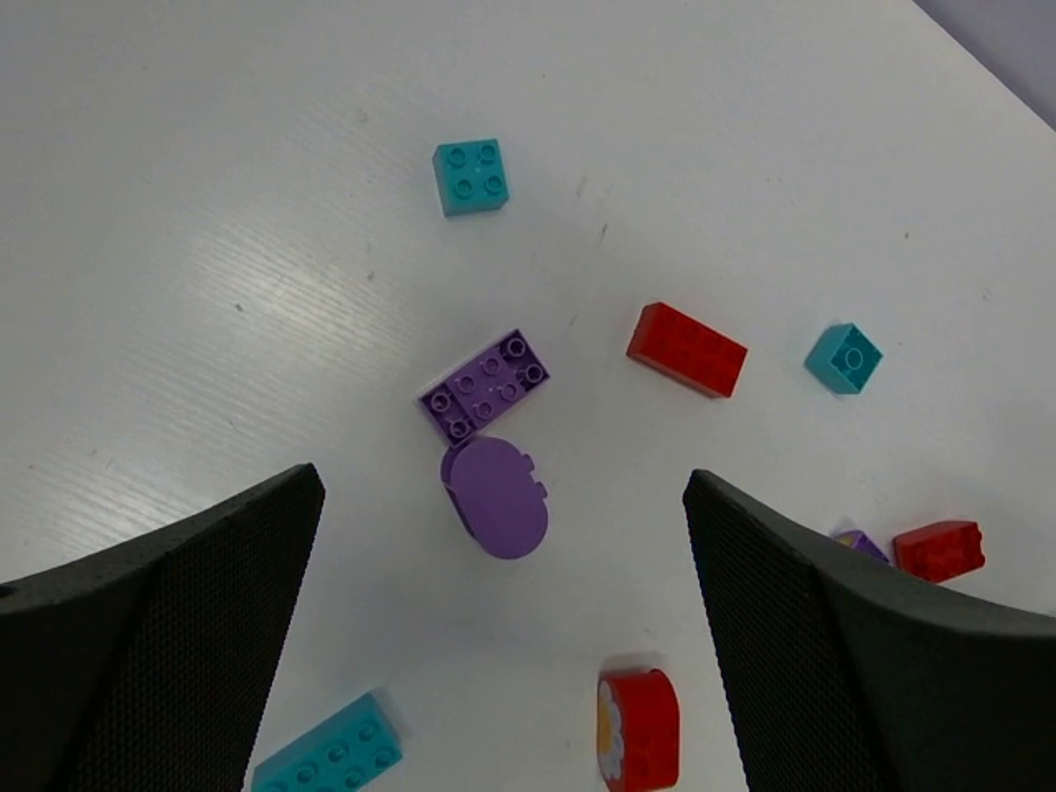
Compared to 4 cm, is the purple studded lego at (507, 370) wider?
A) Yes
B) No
B

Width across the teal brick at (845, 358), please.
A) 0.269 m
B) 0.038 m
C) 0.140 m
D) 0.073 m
B

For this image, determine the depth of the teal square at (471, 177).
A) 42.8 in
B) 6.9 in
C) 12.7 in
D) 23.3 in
C

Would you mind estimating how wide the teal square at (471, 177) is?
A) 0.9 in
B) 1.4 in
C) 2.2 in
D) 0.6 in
B

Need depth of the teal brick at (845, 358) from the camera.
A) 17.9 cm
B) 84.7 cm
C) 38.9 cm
C

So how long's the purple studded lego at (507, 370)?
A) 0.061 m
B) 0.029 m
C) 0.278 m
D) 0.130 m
A

